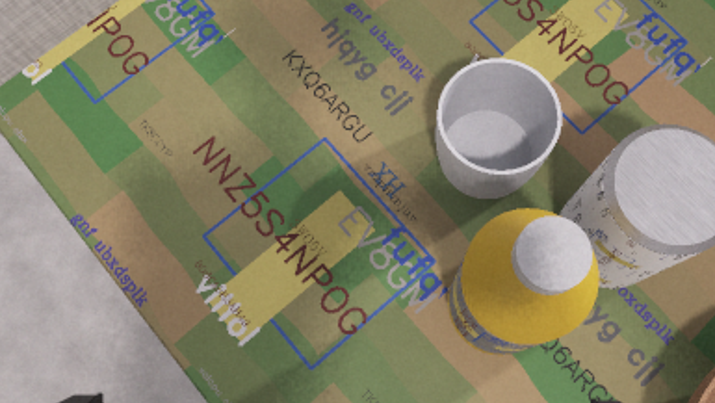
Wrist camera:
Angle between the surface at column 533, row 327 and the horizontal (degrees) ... 62
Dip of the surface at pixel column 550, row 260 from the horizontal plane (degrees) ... 0
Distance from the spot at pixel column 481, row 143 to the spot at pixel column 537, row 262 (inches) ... 8.0
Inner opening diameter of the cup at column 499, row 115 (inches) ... 2.6
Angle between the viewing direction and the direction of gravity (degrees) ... 15
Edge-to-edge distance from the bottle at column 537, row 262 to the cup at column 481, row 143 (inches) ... 1.3
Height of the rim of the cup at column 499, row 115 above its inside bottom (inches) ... 2.6
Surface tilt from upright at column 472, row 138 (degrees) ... 90
